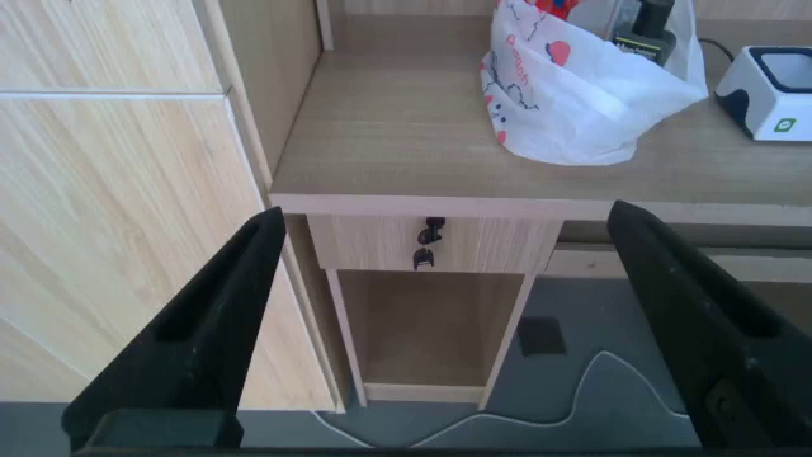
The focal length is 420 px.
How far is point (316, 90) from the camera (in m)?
0.545
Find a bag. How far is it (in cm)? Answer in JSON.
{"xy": [579, 95], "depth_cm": 39.6}
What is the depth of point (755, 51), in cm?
48.8
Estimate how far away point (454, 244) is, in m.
0.491
